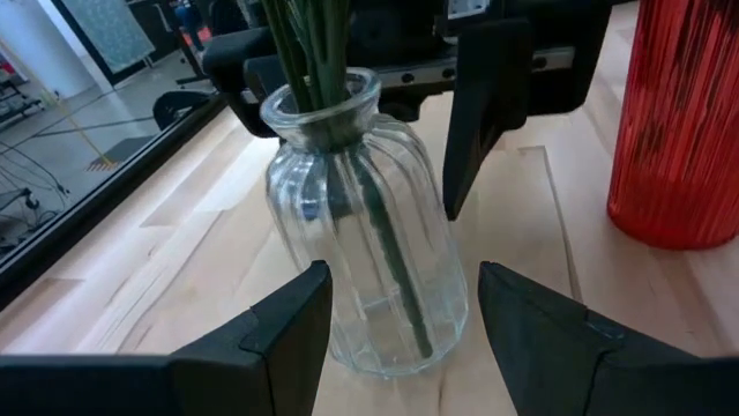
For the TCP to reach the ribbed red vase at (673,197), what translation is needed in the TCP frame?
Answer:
Right 11.5 cm, up 0.8 cm, forward 5.1 cm
